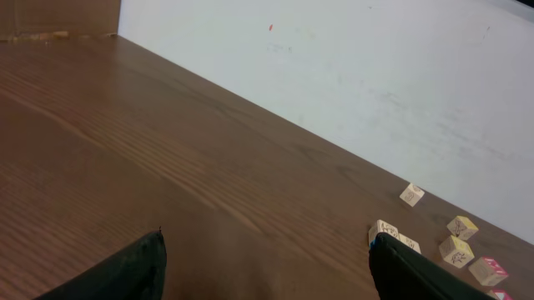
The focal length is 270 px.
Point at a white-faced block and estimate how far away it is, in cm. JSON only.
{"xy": [455, 249], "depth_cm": 40.9}
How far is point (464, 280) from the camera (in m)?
0.400
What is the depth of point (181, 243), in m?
0.276
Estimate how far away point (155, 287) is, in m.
0.087
